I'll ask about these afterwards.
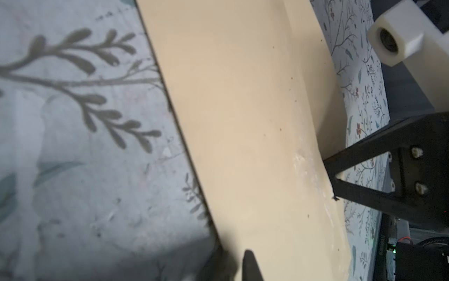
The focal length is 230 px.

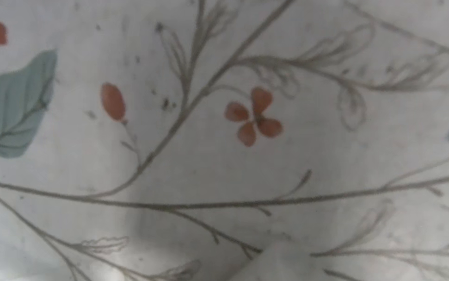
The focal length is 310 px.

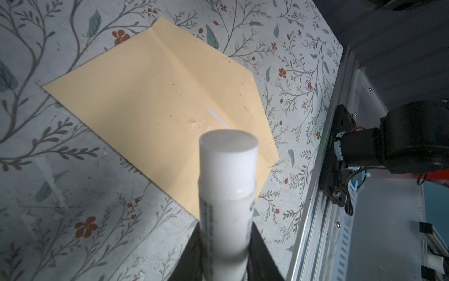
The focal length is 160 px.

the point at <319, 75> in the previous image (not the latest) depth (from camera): 67 millimeters
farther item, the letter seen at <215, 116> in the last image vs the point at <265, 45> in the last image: the point at <265, 45> in the last image
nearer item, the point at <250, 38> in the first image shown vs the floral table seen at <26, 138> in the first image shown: the floral table seen at <26, 138> in the first image shown
